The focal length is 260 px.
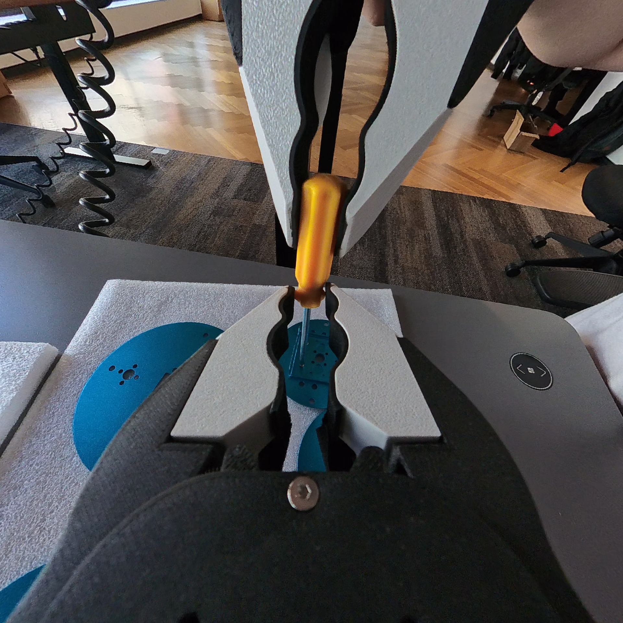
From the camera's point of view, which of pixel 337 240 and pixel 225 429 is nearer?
pixel 225 429

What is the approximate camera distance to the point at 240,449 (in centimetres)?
6.1

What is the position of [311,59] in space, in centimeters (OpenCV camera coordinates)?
(0.0, -8.2, 8.5)

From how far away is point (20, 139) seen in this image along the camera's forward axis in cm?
178.9

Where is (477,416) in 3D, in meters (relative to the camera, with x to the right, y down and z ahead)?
(0.043, 0.027, 0.068)

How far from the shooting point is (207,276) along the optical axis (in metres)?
0.268

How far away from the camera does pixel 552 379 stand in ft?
0.742

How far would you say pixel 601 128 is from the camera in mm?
2240

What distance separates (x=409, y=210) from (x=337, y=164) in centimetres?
71.9

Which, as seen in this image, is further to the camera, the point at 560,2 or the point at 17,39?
the point at 17,39

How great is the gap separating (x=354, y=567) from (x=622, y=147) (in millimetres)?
3673

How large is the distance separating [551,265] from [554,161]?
1.851m

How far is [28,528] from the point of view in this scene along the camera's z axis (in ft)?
0.476

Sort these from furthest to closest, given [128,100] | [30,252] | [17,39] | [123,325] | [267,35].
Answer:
[128,100] → [17,39] → [30,252] → [123,325] → [267,35]

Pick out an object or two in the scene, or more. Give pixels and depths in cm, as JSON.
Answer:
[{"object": "small blue perforated bracket", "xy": [311, 367], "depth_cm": 21.0}, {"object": "white foam sheet", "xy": [162, 303], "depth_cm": 24.1}, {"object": "orange screwdriver", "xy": [317, 236], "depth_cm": 10.9}]

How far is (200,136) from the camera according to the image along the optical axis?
206.3 cm

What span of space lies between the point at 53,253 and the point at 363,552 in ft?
1.227

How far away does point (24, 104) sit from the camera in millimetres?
2121
